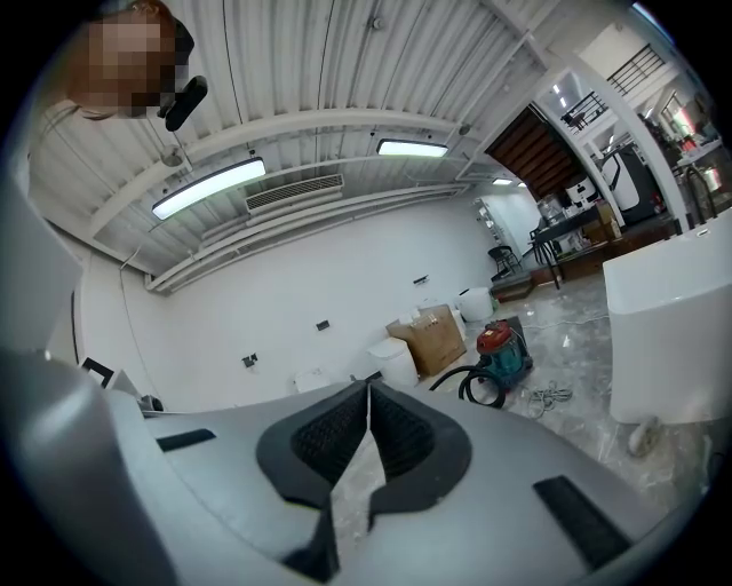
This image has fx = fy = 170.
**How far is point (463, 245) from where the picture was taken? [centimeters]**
About 338 centimeters

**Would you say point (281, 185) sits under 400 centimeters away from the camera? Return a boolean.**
True

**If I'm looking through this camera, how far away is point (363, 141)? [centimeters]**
About 177 centimeters

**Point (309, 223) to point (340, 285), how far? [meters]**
About 1.13 meters

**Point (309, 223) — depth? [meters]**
About 2.58 meters

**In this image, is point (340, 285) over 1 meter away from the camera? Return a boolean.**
True

